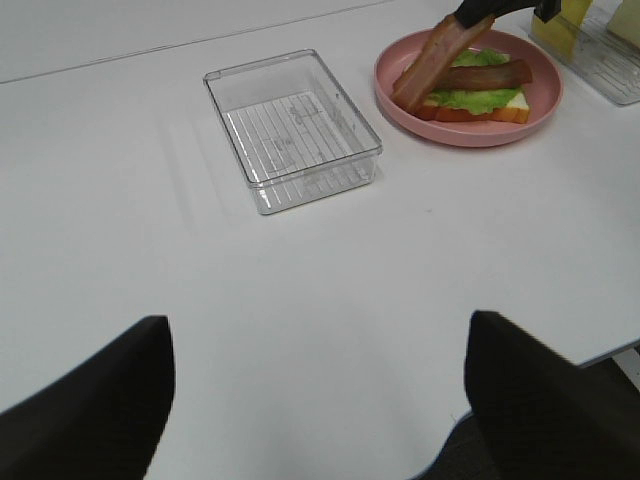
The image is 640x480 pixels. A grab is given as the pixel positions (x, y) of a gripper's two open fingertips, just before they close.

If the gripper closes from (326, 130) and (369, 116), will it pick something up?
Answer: Yes

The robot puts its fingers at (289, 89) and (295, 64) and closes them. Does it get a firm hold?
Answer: Yes

